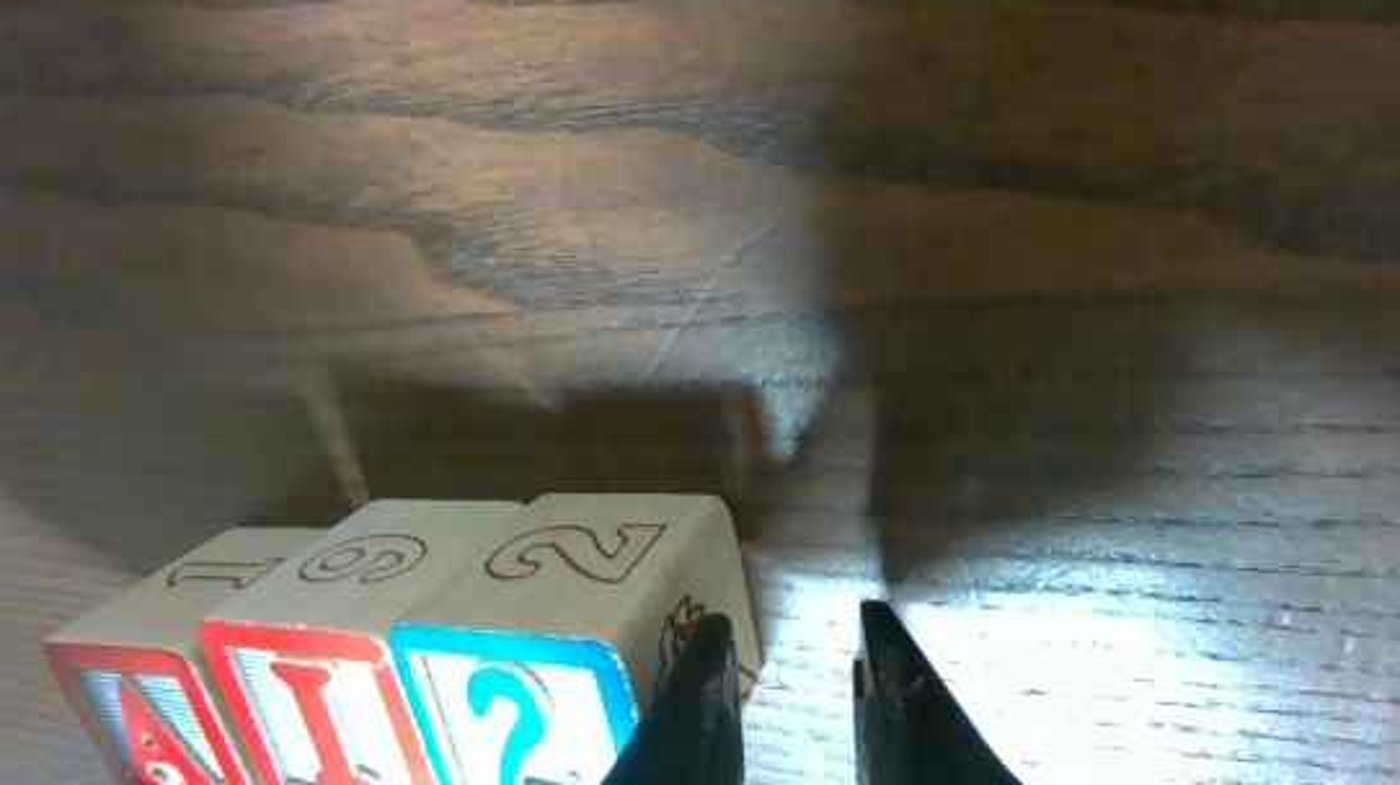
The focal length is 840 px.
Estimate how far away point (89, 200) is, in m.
0.122
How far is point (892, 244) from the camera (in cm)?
8.9
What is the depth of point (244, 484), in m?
0.134
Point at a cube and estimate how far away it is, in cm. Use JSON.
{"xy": [538, 644], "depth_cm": 8.4}
